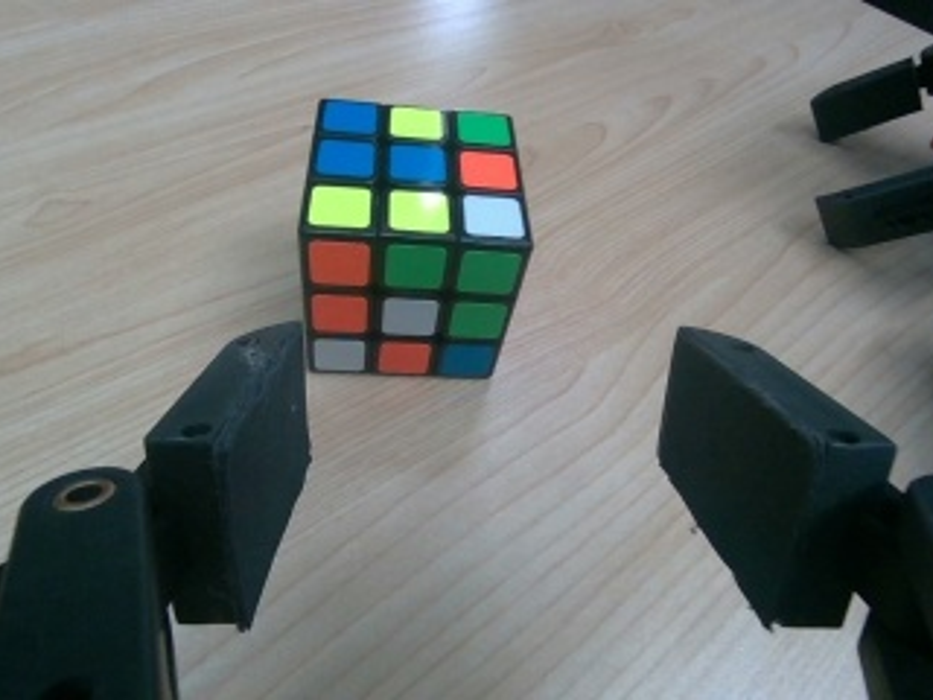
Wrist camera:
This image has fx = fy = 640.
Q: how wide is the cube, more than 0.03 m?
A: Yes.
